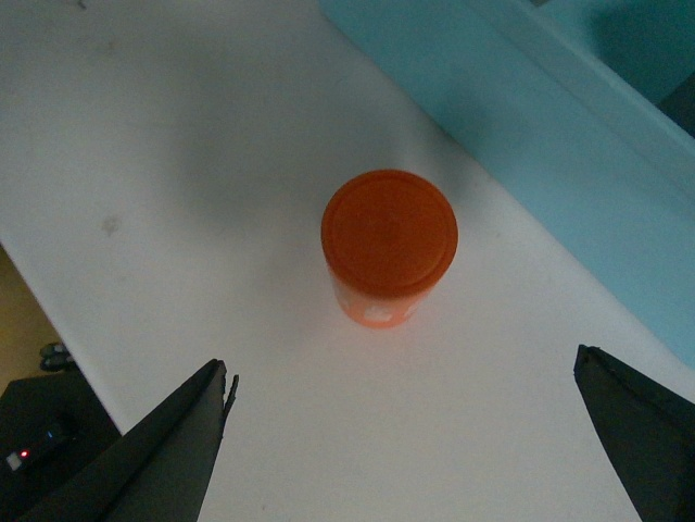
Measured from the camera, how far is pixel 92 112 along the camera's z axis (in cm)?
24.7

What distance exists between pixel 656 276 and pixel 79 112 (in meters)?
0.307

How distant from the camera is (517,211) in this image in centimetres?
23.5

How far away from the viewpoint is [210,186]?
0.775 feet

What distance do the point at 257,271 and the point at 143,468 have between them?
16.0 centimetres

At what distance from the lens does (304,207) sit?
0.765ft

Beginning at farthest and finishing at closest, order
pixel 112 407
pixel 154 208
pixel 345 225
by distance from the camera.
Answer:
1. pixel 154 208
2. pixel 112 407
3. pixel 345 225

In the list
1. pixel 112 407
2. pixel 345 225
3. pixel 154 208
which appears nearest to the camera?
pixel 345 225

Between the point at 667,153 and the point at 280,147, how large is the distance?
0.179 metres

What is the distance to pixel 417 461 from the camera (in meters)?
0.203

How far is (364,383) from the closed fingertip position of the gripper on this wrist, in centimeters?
11.7

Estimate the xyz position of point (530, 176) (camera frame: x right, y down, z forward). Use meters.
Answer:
(0.086, -0.042, 0.204)

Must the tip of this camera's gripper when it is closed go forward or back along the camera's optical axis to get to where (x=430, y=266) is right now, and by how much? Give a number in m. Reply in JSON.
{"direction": "forward", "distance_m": 0.041}

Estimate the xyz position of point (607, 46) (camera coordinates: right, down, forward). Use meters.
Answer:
(0.160, -0.135, 0.264)

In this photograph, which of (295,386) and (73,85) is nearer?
(295,386)

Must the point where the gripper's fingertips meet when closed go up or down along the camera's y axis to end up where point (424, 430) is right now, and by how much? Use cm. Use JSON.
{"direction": "down", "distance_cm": 5.6}

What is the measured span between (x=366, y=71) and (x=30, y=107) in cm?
19.7

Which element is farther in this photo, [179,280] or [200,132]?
[200,132]

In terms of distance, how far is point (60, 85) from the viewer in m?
0.252

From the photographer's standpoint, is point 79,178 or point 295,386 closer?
point 295,386

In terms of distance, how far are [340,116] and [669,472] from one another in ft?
0.724

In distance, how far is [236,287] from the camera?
0.223m

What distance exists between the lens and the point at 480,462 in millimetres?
203

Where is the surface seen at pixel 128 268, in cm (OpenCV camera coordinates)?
(-11.5, 0.1, 22.5)

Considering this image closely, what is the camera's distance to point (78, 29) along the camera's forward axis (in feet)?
0.862

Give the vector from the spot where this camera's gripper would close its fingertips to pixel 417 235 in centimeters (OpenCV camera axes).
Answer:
(1.5, -3.3, 4.5)

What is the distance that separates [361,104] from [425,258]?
0.466 ft
